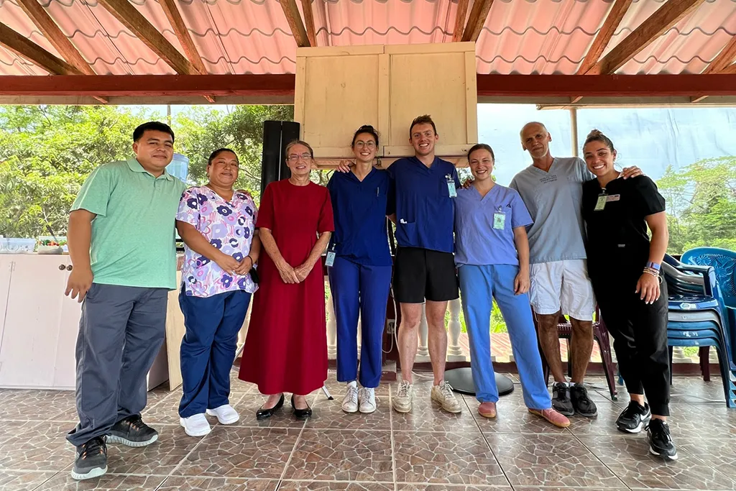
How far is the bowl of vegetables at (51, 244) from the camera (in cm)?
253.7
